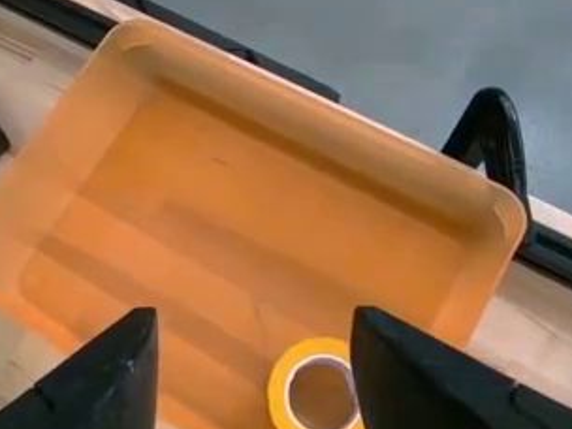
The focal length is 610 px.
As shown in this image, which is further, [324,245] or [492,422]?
[324,245]

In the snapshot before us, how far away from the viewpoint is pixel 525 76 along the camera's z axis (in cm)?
143.1

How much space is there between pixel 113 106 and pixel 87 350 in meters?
0.33

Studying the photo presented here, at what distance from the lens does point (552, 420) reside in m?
0.07

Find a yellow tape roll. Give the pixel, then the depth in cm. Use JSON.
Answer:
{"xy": [318, 396], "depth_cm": 34.9}

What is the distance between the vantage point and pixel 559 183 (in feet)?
4.40

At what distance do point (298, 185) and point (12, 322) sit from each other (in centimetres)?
19.9

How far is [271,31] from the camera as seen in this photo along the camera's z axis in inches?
57.93

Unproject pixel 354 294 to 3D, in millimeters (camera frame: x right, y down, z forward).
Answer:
(39, 48, 371)

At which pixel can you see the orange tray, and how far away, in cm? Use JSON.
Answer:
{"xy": [418, 209], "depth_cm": 38.4}

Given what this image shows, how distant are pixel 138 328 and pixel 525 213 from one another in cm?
28.0

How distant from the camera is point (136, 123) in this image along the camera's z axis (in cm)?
40.5

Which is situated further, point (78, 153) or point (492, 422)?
point (78, 153)

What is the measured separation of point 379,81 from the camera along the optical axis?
1.42 meters

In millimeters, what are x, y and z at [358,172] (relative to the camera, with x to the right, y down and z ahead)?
(43, -26, 385)

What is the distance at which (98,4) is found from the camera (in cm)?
43.6

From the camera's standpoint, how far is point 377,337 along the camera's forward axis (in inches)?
3.73

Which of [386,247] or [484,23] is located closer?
[386,247]

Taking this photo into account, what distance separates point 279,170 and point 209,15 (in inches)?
47.03
